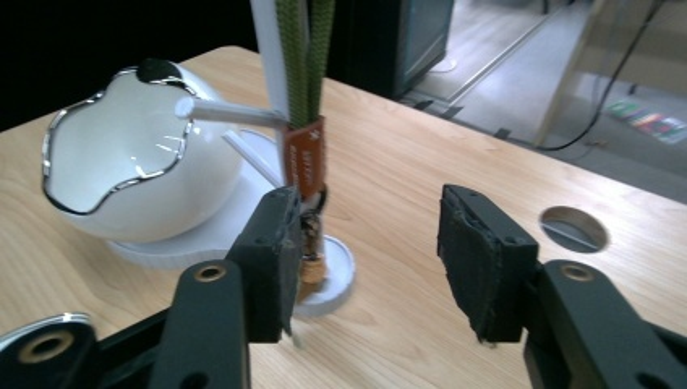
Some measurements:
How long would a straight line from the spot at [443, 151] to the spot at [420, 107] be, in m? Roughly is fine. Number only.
1.36
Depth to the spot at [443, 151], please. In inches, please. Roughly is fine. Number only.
14
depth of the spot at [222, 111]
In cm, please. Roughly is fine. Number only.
12
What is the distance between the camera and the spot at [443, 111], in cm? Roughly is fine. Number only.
162
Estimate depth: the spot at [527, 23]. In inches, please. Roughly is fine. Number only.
95
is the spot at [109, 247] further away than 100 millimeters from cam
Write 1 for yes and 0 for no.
1
